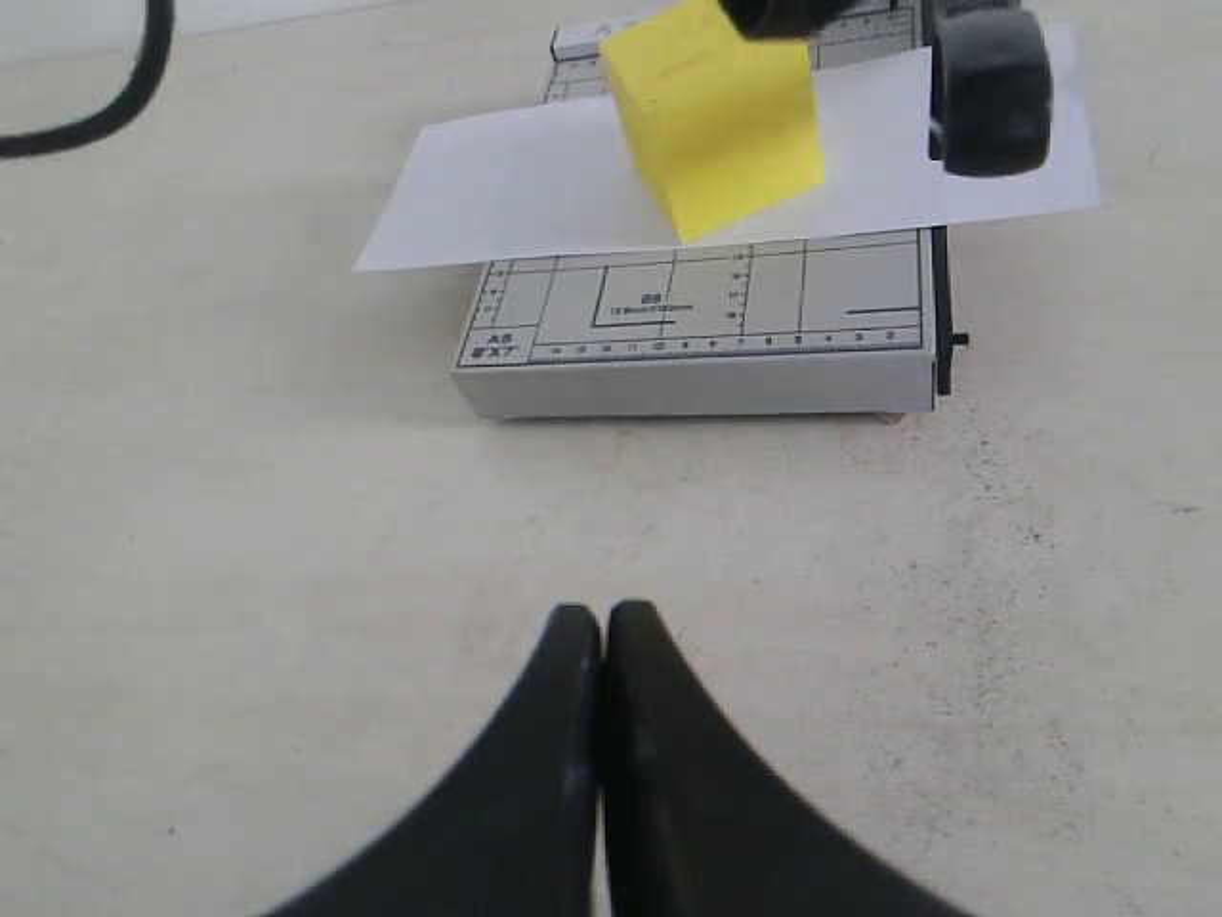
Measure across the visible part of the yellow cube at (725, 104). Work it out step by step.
Real size ≈ 7.4 cm
Endpoints: (631, 147), (811, 66)
Size in pixels = √((811 − 631)² + (147 − 66)²) = 197 px
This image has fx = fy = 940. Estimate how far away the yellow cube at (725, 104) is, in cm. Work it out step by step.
Distance = focal length × real size / size in pixels = 940 × 7.4 / 197 = 35.3 cm
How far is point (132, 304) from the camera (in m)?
0.520
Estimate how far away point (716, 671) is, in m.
0.304
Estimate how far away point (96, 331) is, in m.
0.513
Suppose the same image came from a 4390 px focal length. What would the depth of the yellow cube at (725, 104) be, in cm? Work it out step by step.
Distance = focal length × real size / size in pixels = 4390 × 7.4 / 197 = 164.9 cm
